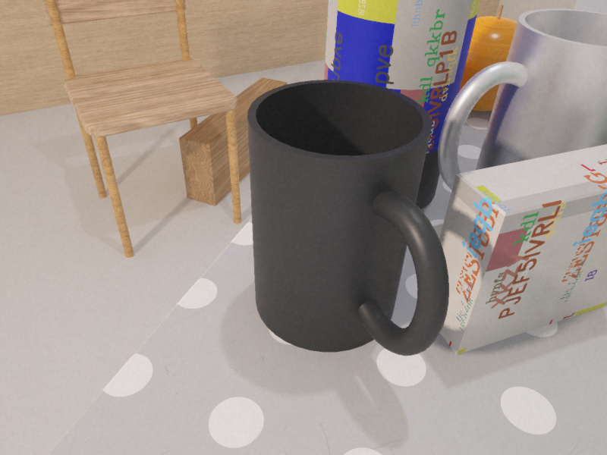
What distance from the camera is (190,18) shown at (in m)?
2.55

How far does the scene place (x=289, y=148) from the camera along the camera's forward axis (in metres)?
0.16

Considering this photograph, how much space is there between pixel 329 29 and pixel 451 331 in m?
0.16

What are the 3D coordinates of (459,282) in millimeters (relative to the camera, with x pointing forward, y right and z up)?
(199, 63, -22)

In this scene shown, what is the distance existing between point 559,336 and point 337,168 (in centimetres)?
14.2

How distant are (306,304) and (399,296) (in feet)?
0.21

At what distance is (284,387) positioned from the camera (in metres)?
0.20

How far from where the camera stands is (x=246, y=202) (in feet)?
6.05

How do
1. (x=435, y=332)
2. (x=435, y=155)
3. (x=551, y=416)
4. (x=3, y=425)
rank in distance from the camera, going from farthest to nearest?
(x=3, y=425), (x=435, y=155), (x=551, y=416), (x=435, y=332)

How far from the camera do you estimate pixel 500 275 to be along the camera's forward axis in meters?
0.19

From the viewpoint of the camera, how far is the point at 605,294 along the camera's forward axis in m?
0.23

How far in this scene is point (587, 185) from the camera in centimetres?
18.2

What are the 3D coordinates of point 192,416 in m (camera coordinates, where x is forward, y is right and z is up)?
(0.187, -0.042, -0.072)

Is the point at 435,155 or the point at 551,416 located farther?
the point at 435,155

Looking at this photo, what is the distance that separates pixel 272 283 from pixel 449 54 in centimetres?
14.1

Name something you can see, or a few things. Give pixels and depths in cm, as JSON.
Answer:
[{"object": "mug", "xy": [338, 214], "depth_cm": 16.7}]

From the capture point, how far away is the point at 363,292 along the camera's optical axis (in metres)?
0.19
